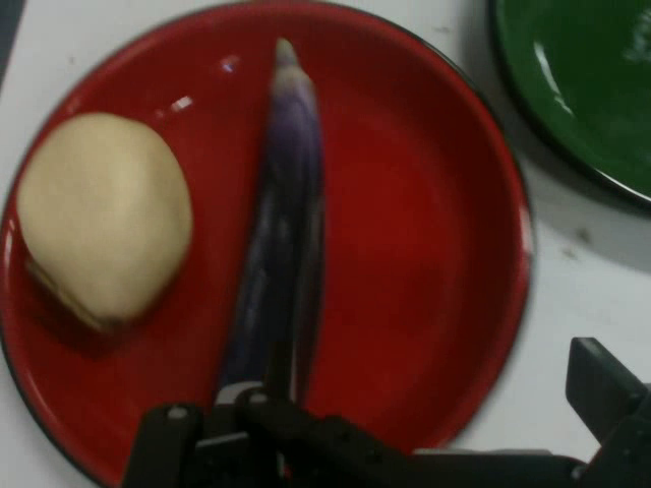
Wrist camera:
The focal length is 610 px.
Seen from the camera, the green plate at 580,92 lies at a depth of 30.4 centimetres.
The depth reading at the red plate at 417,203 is 30.1 centimetres.
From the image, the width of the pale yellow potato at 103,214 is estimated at 8.6 centimetres.
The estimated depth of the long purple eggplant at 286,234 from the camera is 27.8 centimetres.
